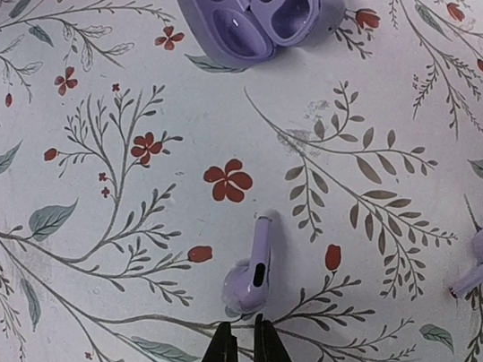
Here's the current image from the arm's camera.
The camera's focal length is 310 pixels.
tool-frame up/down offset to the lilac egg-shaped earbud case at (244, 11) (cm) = 10 up
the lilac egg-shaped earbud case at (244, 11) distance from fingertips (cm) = 12
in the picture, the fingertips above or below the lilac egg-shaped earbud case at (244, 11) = below
